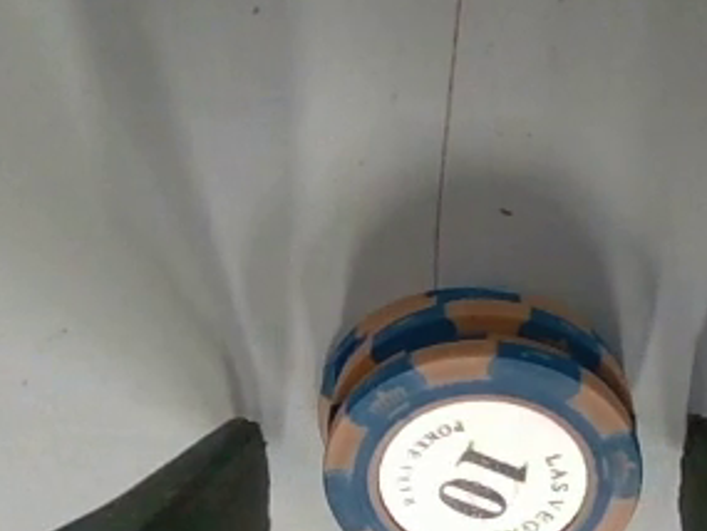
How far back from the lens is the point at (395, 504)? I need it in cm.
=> 13.6 centimetres.
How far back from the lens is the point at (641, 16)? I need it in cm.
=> 11.6 centimetres.
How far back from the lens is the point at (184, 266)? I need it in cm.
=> 14.0 centimetres.
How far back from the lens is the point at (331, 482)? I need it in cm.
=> 13.6 centimetres.
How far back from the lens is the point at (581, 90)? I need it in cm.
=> 12.1 centimetres.
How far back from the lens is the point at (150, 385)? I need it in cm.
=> 15.0 centimetres.
